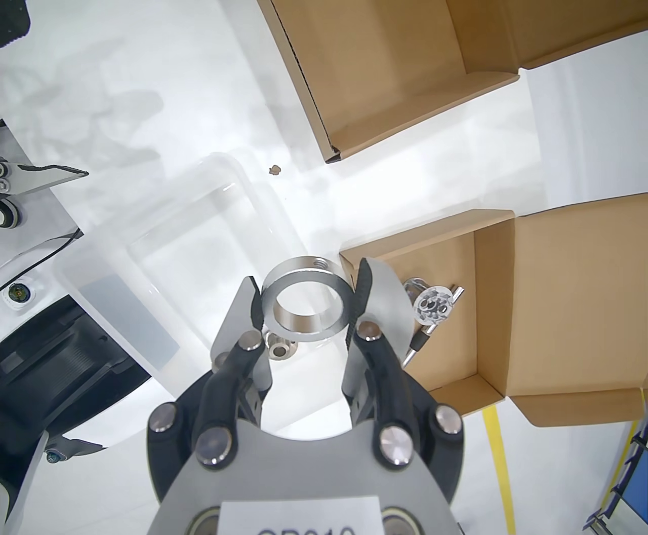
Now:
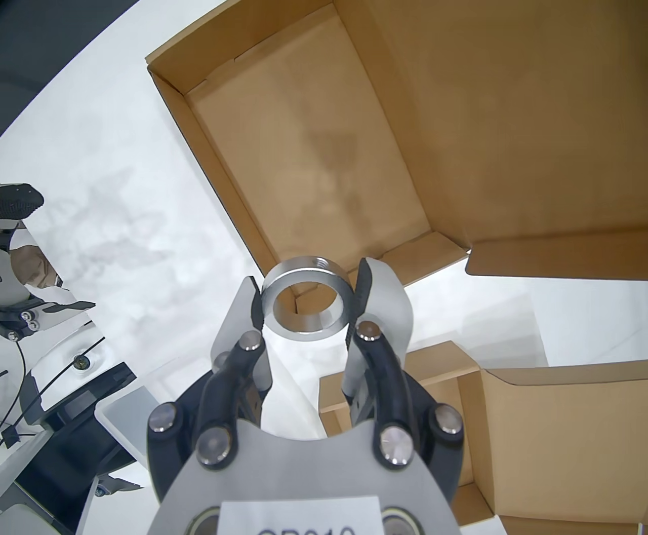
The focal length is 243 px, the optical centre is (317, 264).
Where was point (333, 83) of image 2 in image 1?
out of view
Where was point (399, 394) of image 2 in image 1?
on the gripper
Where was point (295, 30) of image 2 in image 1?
out of view
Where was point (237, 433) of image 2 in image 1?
on the gripper
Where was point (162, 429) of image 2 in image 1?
on the gripper
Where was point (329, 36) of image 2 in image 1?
out of view
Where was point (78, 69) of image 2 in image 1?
out of view
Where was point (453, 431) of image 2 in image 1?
on the gripper
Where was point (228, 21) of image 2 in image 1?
out of view
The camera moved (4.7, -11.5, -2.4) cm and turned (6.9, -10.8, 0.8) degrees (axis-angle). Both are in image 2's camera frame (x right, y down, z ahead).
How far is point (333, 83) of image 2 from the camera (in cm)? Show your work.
Same point in image 1: out of view, so can't triangulate
Depth by eye ≈ 27.7 cm
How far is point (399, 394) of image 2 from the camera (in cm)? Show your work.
Same point in image 1: it moves with the camera, so can't triangulate
Depth by eye ≈ 6.8 cm
